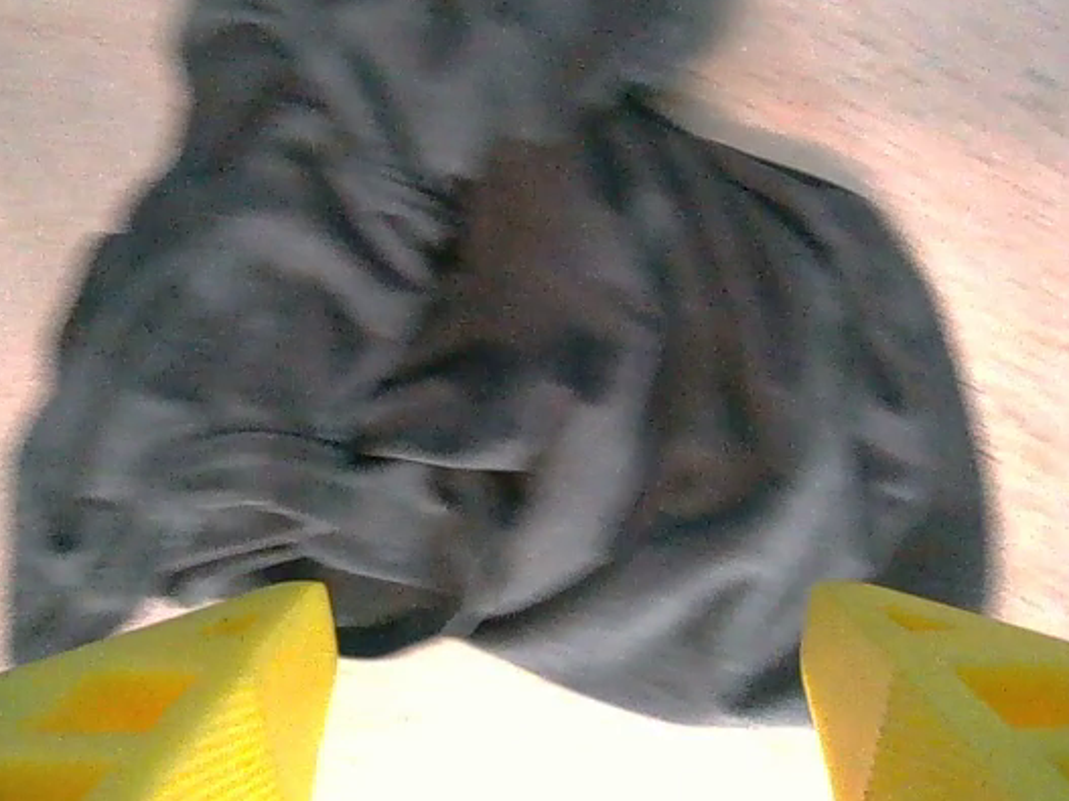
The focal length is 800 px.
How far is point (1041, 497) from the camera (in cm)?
23.4
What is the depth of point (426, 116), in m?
0.24
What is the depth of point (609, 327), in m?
0.23
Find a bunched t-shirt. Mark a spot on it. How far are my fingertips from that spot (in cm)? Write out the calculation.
Where the fingertips would meet: at (566, 621), depth ≈ 9.3 cm
Bunched t-shirt: at (512, 339), depth ≈ 25.0 cm
Ahead = object depth − fingertip depth = 25.0 − 9.3 = 15.7 cm
Right of the fingertips ≈ -1.5 cm
Down from the fingertips ≈ -3.0 cm
Distance = √(ahead² + right² + down²) = √(15.7² + (-1.5)² + (-3.0)²) = 16.1 cm
